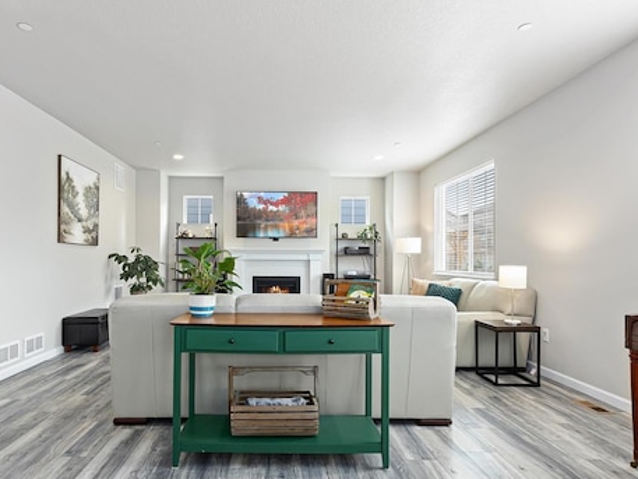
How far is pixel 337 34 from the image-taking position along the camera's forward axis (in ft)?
9.40

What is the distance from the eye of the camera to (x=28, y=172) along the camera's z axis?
372cm

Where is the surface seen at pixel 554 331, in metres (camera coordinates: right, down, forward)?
(2.18, 0.87, 3.90)

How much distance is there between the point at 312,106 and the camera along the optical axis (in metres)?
4.18

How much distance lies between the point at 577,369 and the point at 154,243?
20.4 ft

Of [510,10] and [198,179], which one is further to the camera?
[198,179]

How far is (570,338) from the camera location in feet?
12.1

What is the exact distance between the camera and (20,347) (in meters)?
3.51

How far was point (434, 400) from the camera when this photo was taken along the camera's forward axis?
2.69 m

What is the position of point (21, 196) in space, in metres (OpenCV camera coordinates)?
(-2.96, -0.43, 3.60)

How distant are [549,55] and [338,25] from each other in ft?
5.68

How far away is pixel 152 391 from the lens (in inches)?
96.3

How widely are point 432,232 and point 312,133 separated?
2.91m

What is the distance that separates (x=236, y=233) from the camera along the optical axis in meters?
6.93

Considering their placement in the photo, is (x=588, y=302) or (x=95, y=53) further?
(x=588, y=302)

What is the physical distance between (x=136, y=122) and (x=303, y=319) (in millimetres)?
3555

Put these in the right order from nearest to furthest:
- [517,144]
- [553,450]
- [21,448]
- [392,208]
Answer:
[21,448], [553,450], [517,144], [392,208]

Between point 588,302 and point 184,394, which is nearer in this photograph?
point 184,394

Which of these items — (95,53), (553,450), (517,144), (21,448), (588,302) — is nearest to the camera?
(21,448)

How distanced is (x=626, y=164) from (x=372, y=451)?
2.87 m

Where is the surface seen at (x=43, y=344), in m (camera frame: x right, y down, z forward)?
(-3.00, 1.14, 3.89)

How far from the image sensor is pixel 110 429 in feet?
7.70

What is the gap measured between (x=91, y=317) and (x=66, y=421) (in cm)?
217
